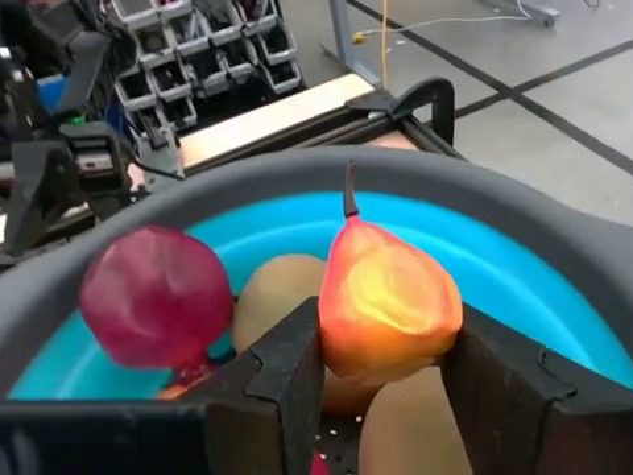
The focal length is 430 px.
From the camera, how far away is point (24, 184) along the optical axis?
0.28m

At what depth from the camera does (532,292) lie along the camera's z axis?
0.443 feet

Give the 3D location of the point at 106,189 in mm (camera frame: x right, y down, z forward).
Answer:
(-165, -38, 341)

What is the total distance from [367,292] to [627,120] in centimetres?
219.6

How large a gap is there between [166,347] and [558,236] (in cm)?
12.6

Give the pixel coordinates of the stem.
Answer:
[348, 191]

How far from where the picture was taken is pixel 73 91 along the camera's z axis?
1.438 ft

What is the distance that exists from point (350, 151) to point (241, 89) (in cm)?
217.3

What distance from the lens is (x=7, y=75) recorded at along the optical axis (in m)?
0.29

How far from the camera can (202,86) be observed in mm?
2061

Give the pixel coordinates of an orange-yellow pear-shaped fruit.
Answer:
(384, 297)

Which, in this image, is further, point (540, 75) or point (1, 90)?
point (540, 75)

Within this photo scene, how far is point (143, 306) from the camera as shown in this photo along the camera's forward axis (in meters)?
0.13

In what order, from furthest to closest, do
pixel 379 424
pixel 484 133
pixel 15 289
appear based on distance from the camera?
1. pixel 484 133
2. pixel 15 289
3. pixel 379 424

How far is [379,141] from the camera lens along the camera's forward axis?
1.845 ft

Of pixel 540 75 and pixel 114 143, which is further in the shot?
pixel 540 75

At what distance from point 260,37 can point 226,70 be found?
225 millimetres

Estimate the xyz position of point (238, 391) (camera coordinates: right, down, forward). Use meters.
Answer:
(-0.011, 0.022, 0.060)

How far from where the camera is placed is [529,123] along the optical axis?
187.7cm

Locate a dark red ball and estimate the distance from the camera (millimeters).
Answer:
(157, 302), 133 millimeters
